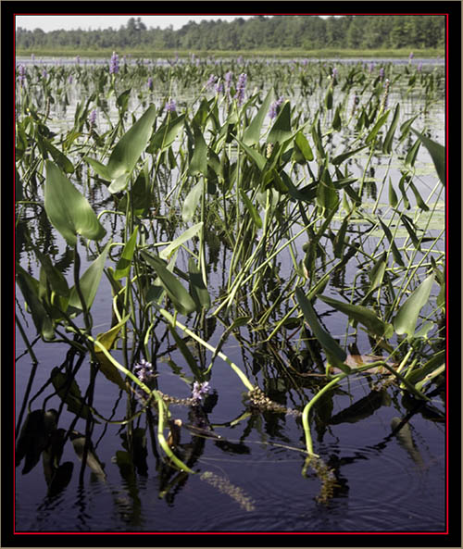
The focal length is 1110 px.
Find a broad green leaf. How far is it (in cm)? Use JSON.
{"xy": [68, 208], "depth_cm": 198.2}
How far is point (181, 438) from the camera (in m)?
2.004
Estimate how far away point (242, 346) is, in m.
2.397
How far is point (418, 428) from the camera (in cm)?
206.3
